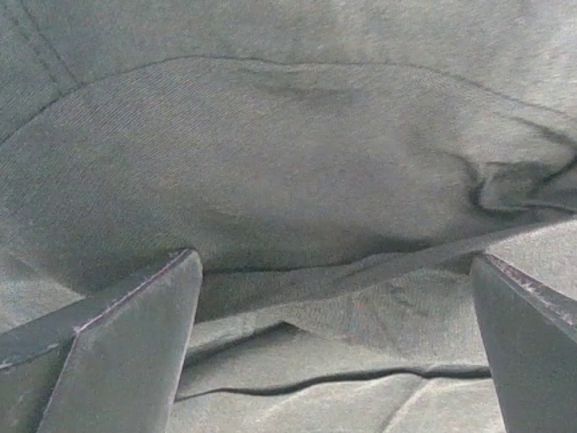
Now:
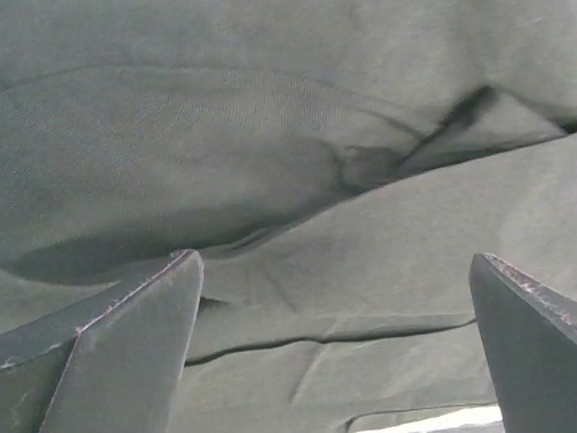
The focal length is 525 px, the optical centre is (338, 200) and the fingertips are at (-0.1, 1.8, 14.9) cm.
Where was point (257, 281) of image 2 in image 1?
[361, 316]
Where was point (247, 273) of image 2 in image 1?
[349, 306]
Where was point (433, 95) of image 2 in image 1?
out of view
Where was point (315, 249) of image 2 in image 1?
[435, 286]
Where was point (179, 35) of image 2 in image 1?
[294, 21]
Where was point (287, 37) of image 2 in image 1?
[430, 23]
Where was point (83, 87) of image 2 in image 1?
[171, 84]
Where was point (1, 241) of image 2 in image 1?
[81, 261]
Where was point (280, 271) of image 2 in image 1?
[390, 307]
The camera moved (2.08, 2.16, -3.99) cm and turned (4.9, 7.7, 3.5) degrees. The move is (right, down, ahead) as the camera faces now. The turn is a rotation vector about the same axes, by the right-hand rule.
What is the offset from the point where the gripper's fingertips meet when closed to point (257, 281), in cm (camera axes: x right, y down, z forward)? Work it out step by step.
In image 1: (361, 316)
Lens distortion: small
With the camera's turn undone = (361, 316) rotated by (-4.9, -7.7, -3.5) degrees = (299, 365)
Parallax in y = 365 - 281 = 84 px
Pixels from centre = 365 - 200 = 165 px
Depth = (focal length * move down - pixels from centre * move ahead) / parallax = (525 * 2.16 - 165 * (-3.99)) / 84 = (1134 - (-658.35)) / 84 = 1792.35 / 84 = 21.3 cm
Right of the camera = (x - centre x) * depth / focal length = (257 - 338) * 21.3 / 525 = -3.3 cm
Down from the camera = (y - centre y) * depth / focal length = (281 - 200) * 21.3 / 525 = 3.3 cm
From the fingertips = (right, down, depth) - fingertips = (-3.3, 3.3, 21.3) - (-0.1, 1.8, 14.9) = (-3.2, 1.5, 6.4) cm
Would closing now pinch that exact spot? no
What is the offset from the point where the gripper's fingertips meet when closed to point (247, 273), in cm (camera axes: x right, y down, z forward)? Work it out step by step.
In image 1: (349, 306)
Lens distortion: small
With the camera's turn undone = (349, 306) rotated by (-4.9, -7.7, -3.5) degrees = (286, 356)
Parallax in y = 356 - 273 = 83 px
Pixels from centre = 356 - 200 = 156 px
Depth = (focal length * move down - pixels from centre * move ahead) / parallax = (525 * 2.16 - 156 * (-3.99)) / 83 = (1134 - (-622.44)) / 83 = 1756.44 / 83 = 21.2 cm
Right of the camera = (x - centre x) * depth / focal length = (247 - 338) * 21.2 / 525 = -3.7 cm
Down from the camera = (y - centre y) * depth / focal length = (273 - 200) * 21.2 / 525 = 2.9 cm
From the fingertips = (right, down, depth) - fingertips = (-3.7, 2.9, 21.2) - (-0.1, 1.8, 14.9) = (-3.6, 1.1, 6.3) cm
Would closing now pinch that exact spot? no
